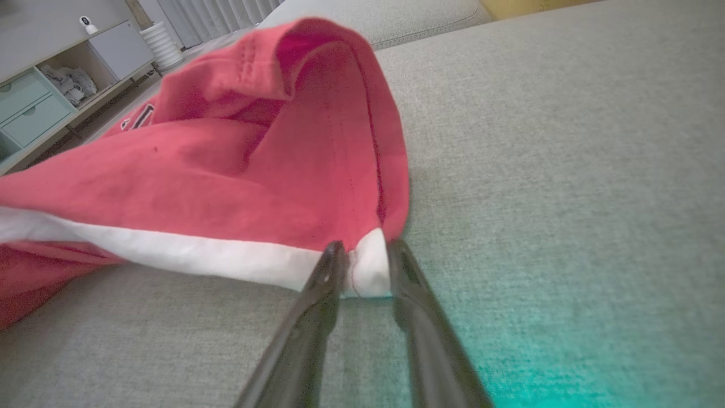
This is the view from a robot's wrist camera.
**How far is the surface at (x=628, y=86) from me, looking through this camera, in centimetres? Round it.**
13

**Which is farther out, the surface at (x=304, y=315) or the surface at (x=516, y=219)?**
surface at (x=516, y=219)

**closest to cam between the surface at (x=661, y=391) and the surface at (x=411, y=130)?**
surface at (x=661, y=391)

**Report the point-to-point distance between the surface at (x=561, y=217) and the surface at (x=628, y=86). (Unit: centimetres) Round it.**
10

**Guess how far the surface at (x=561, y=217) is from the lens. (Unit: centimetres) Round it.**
10

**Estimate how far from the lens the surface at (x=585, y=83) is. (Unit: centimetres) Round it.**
14

